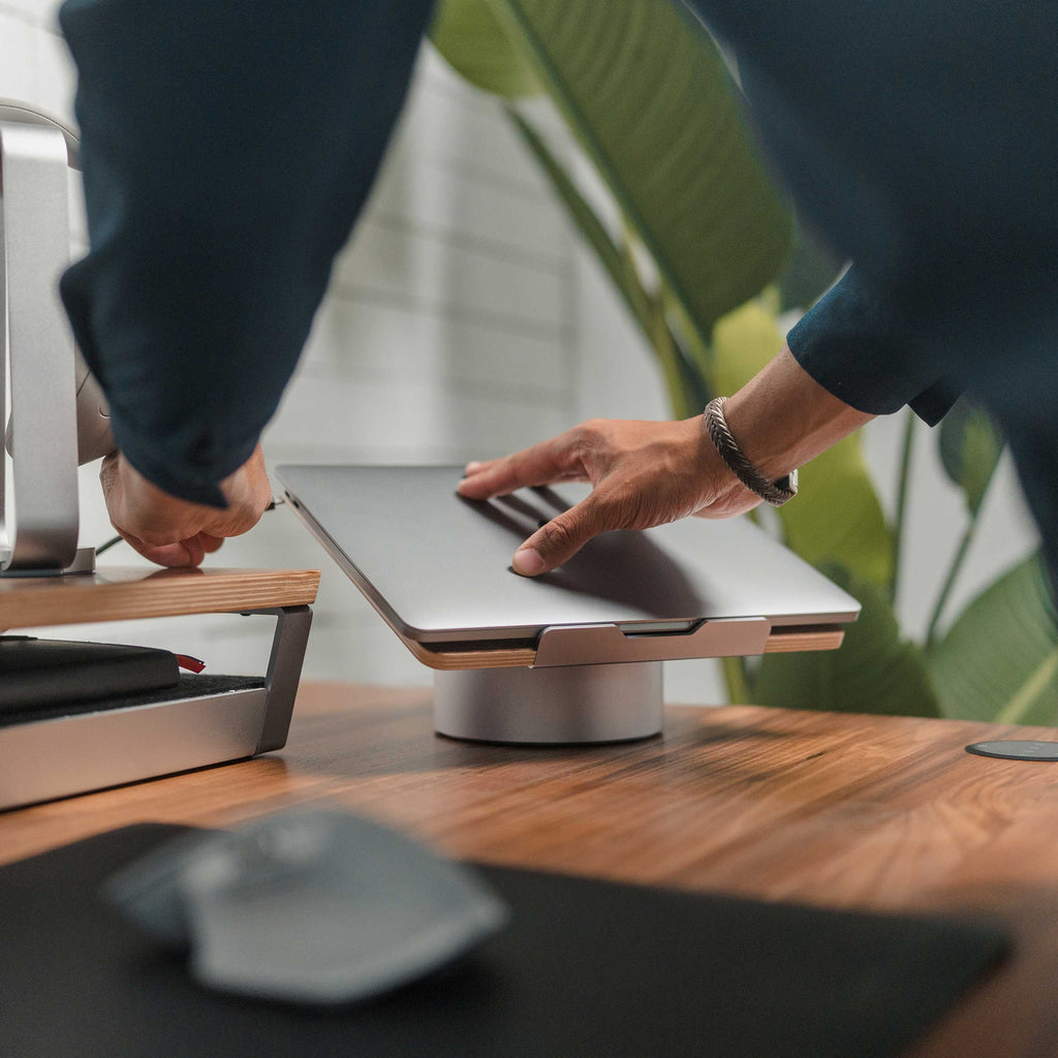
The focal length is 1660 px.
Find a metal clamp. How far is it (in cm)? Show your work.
Location: (650, 643)
Endpoints: (537, 649), (770, 631)
Span in pixels = sqrt((770 - 537)^2 + (649 - 631)^2) = 234 px
Actual span: about 11.4 cm
Distance = focal length * actual span / span in pixels = 1660 * 11.4 / 234 = 80.9 cm
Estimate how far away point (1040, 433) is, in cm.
47.6
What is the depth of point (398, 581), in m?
0.785
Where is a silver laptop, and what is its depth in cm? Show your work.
Location: (591, 592)
Endpoints: (296, 512), (853, 618)
Span in pixels = sqrt((853 - 296)^2 + (618 - 512)^2) = 567 px
Actual span: about 28.8 cm
Distance = focal length * actual span / span in pixels = 1660 * 28.8 / 567 = 84.3 cm
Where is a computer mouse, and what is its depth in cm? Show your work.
Location: (309, 906)
Endpoints: (105, 893), (505, 919)
Span in pixels = sqrt((505 - 105)^2 + (919 - 893)^2) = 401 px
Actual span: about 13.2 cm
Distance = focal length * actual span / span in pixels = 1660 * 13.2 / 401 = 54.6 cm
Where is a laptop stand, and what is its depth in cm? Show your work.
Location: (587, 678)
Endpoints: (435, 707), (841, 633)
Span in pixels = sqrt((841 - 435)^2 + (707 - 633)^2) = 413 px
Actual span: about 20.5 cm
Distance = focal length * actual span / span in pixels = 1660 * 20.5 / 413 = 82.4 cm
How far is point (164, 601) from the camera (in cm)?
73.5
